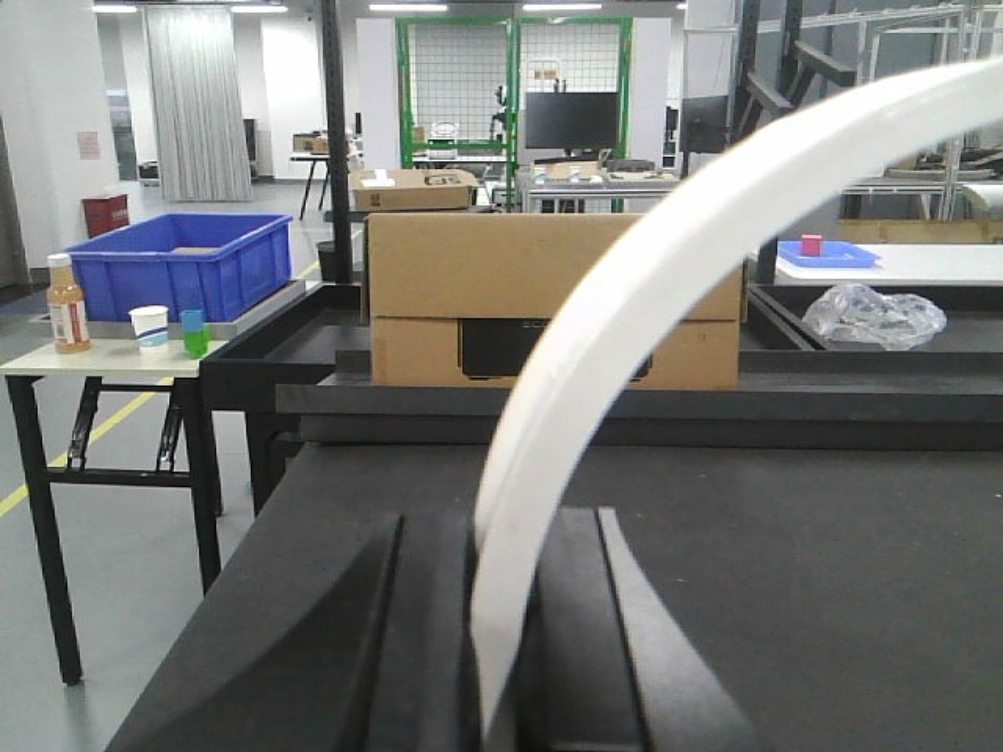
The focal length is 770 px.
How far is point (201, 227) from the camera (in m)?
1.766
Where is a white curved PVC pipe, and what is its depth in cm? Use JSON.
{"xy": [659, 265], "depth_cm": 7.6}
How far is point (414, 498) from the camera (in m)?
0.853
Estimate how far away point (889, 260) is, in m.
2.175
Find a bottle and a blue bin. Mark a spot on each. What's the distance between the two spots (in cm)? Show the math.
Bottle: at (66, 304), depth ≈ 139.7 cm
Blue bin: at (179, 260), depth ≈ 145.0 cm
Gap across the image ≈ 19.9 cm
Depth gap = 145.0 − 139.7 = 5.3 cm
Straight-line distance = √(gap across the image² + depth gap²) = √(19.9² + 5.3²) = 20.6 cm
